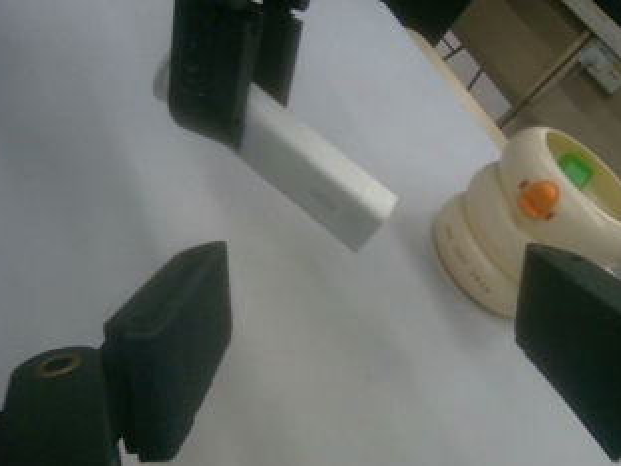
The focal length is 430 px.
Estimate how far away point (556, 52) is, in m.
1.563
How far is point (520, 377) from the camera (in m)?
0.279
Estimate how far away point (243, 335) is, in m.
0.200
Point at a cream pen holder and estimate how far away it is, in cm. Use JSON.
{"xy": [546, 196], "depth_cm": 23.9}
